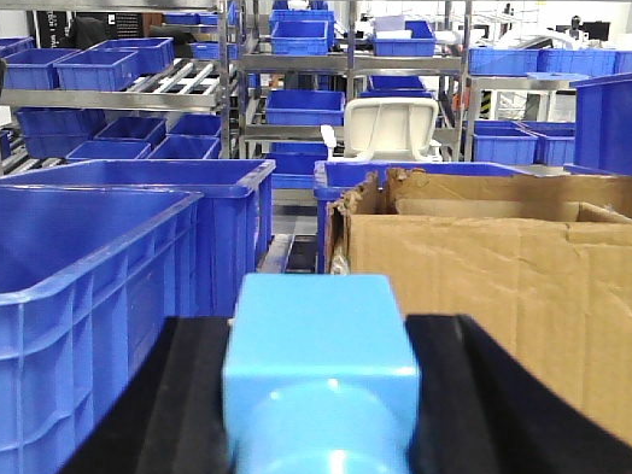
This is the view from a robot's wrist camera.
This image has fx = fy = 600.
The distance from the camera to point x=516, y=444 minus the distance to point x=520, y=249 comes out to -290 mm.
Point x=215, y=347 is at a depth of 102 mm.
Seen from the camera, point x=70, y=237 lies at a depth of 684 mm.
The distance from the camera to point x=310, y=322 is 102 mm.
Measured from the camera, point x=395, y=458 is 85 mm away.
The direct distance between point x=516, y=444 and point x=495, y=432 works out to 6 mm.
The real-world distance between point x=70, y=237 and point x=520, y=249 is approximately 511 mm.
